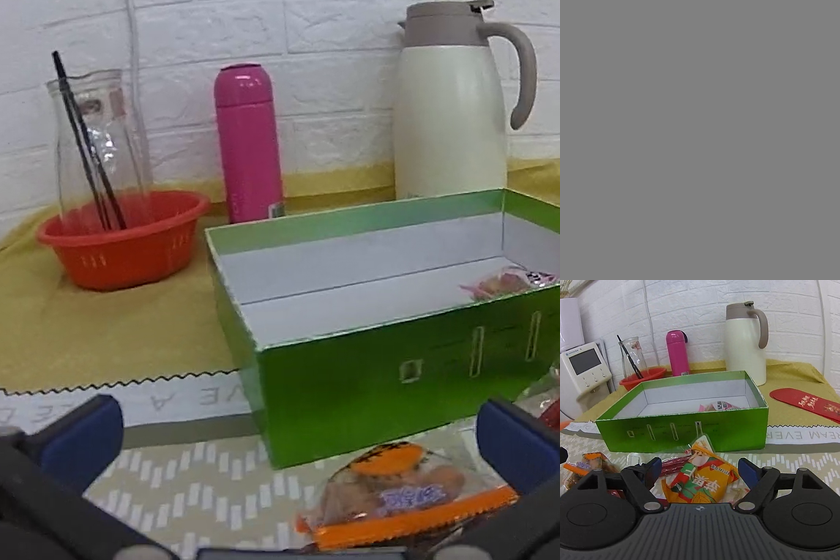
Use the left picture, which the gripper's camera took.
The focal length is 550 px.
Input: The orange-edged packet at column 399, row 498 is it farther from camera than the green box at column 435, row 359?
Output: no
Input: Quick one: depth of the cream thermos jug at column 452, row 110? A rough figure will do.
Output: It's about 53 cm away.
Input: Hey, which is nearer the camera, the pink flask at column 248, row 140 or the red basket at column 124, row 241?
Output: Looks like the red basket.
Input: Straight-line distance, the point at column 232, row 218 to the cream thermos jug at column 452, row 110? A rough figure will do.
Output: My estimate is 26 cm.
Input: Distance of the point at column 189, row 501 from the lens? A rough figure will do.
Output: Its depth is about 25 cm.
